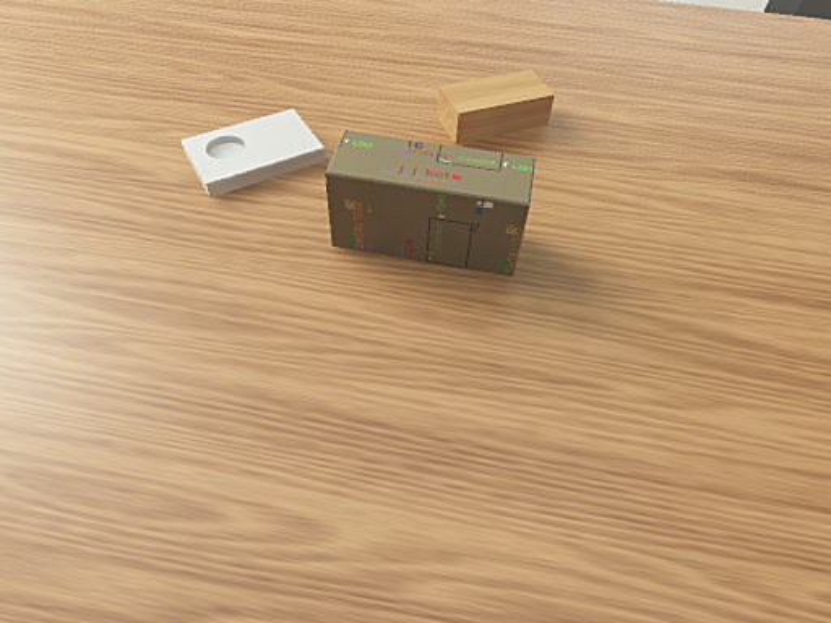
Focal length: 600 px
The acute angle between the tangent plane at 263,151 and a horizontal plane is 0°.
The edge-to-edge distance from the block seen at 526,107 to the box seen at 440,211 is 2.3 inches.
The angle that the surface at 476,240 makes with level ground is 90°.
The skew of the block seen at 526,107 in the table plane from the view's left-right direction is 21°.
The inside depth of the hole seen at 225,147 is 0.2 inches.
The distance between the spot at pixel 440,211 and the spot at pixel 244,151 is 4.6 inches.
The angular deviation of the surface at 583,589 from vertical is 90°.
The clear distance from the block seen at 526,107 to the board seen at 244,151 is 2.7 inches.
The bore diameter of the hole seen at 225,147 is 0.8 inches.
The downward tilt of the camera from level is 51°.
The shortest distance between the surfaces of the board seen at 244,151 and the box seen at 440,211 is 1.4 inches.
